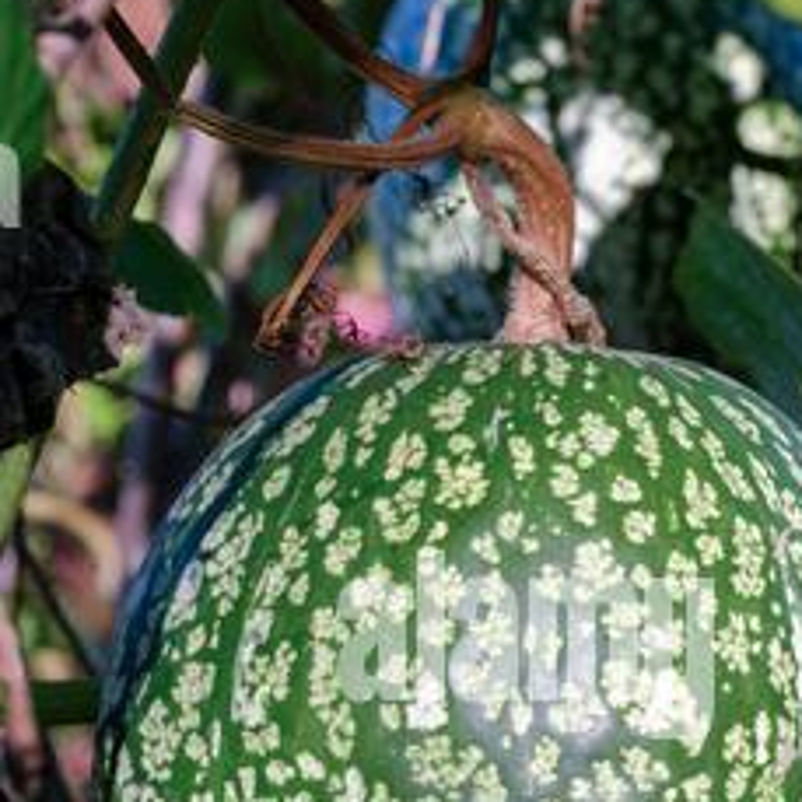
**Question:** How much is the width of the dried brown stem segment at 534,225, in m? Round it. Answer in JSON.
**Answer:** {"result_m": 0.02}

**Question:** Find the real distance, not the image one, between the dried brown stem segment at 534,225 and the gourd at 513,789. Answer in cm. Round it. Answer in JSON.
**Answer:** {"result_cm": 15}

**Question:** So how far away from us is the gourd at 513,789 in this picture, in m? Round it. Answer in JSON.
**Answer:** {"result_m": 0.85}

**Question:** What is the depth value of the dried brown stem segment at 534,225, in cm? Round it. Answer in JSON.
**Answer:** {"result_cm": 92}

